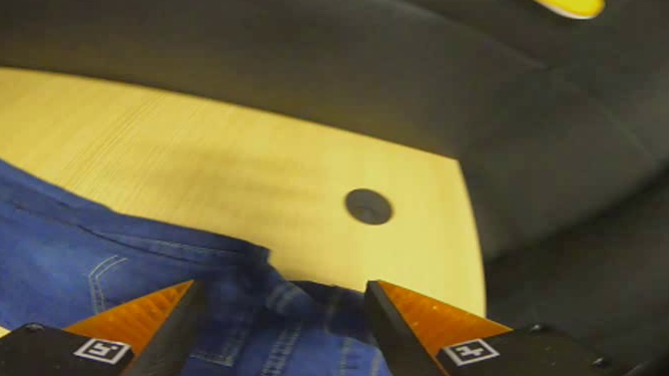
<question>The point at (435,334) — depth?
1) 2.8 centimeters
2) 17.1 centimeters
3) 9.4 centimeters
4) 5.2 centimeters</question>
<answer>3) 9.4 centimeters</answer>
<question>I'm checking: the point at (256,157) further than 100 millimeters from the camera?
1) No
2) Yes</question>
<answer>2) Yes</answer>
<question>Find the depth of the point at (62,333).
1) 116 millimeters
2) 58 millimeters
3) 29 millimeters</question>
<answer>2) 58 millimeters</answer>
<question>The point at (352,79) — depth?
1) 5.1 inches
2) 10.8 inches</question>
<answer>2) 10.8 inches</answer>
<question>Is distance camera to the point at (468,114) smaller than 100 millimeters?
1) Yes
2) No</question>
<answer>2) No</answer>
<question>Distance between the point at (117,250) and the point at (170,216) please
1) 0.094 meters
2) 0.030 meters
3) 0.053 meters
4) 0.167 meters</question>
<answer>3) 0.053 meters</answer>
